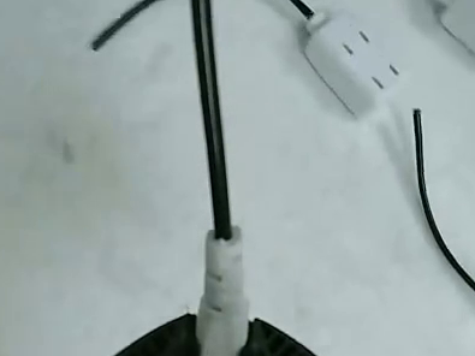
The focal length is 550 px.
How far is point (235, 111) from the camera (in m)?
0.28
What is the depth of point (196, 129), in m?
0.27
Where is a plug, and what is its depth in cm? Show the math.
Location: (344, 54)
Edges: (322, 80), (373, 37)
Size in the image = sqrt((373 - 322)^2 + (80 - 37)^2) = 67 px
Physical size ≈ 3.5 cm
Distance from the camera = focal length * physical size / size in the image = 550 * 3.5 / 67 = 28.7 cm
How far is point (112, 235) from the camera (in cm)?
25.7
